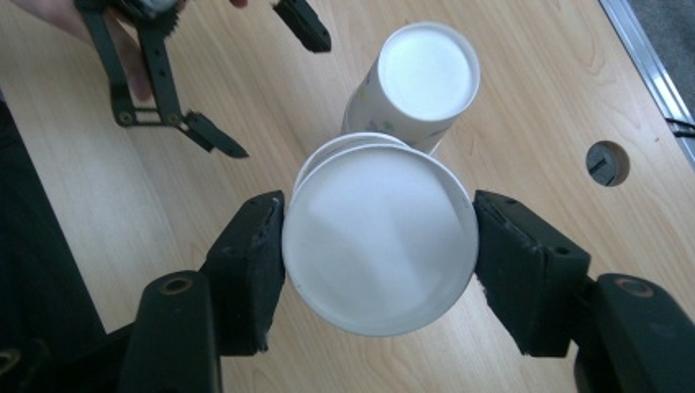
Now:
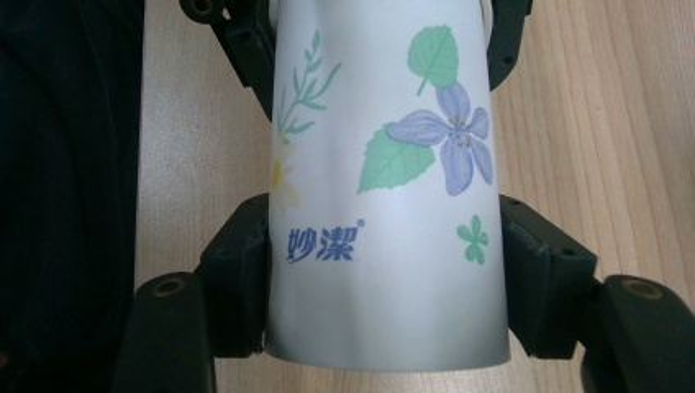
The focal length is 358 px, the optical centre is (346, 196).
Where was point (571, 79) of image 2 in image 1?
[251, 131]
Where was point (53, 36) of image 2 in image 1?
[0, 202]
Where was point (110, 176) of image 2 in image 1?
[66, 260]
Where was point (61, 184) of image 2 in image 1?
[44, 274]
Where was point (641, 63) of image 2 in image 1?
[283, 108]
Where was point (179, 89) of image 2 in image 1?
[74, 214]
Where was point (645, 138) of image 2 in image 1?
[293, 145]
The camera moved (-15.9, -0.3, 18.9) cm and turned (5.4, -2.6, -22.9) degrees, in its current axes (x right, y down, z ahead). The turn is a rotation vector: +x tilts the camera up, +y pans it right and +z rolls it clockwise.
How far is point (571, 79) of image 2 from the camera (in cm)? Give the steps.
Match in image 1: (251, 131)
Lens distortion: small
With the camera's turn undone = (251, 131) rotated by (-5.4, 2.6, 22.9) degrees = (294, 137)
Disparity in x = 294 - 571 = -277 px
Pixels from centre = 294 - 346 = -52 px
Depth = (focal length × move right - pixels from centre × move ahead) / disparity = (358 × (-15.9) - (-52) × 18.9) / (-277) = (-5692.2 - (-982.8)) / (-277) = -4709.4 / (-277) = 17.0 cm
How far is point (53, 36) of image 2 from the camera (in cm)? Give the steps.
Match in image 1: (0, 202)
Lens distortion: small
With the camera's turn undone = (0, 202) rotated by (-5.4, 2.6, 22.9) degrees = (50, 109)
Disparity in y = 109 - 36 = 73 px
Pixels from centre = 109 - 196 = -87 px
Depth = (focal length × move down - pixels from centre × move ahead) / disparity = (358 × (-0.3) - (-87) × 18.9) / 73 = (-107.4 - (-1644.3)) / 73 = 1536.9 / 73 = 21.1 cm
